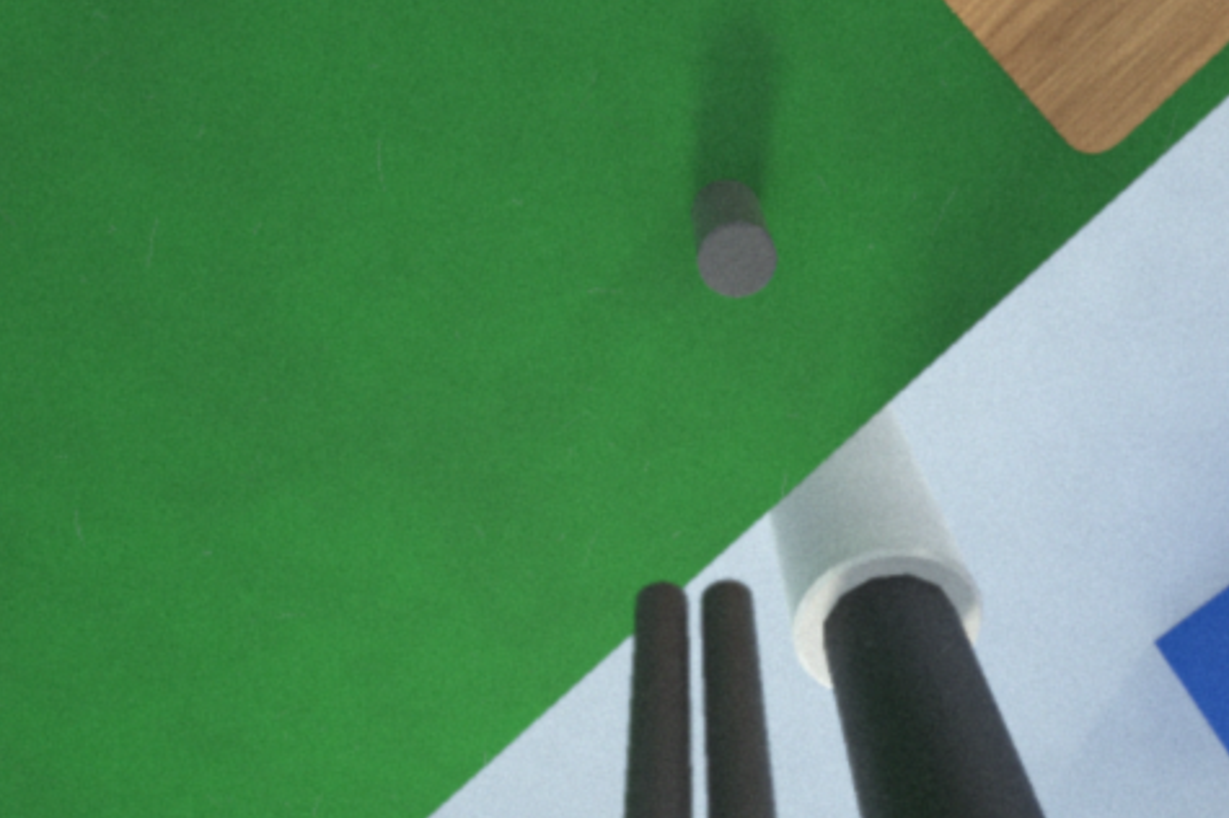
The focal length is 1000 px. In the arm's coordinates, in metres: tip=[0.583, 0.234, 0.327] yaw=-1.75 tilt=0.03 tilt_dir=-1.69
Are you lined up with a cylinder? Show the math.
Cylinder: at (733, 239)
Going straight down, the gripper lands at: (656, 88)
Error right in the image: about 0.024 m
Error up in the image: about -0.040 m
Image right, in the arm's axes = (cos(yaw), sin(yaw)) = (cos(-1.75), sin(-1.75)) = (-0.178, -0.984)
Image up, in the arm's axes = (-sin(yaw), cos(yaw)) = (0.984, -0.178)
Move = error right * image right + error up * image up = 0.024 * (-0.178, -0.984) + (-0.040) * (0.984, -0.178) = (-0.044, -0.016) m
Target = tip + move = (0.583, 0.234) + (-0.044, -0.016) = (0.539, 0.218) m
Distance to move = sqrt((-0.044)^2 + (-0.016)^2) = 0.047 m
Lined up (within 0.02 m)? 0.047 >= 0.02, so no
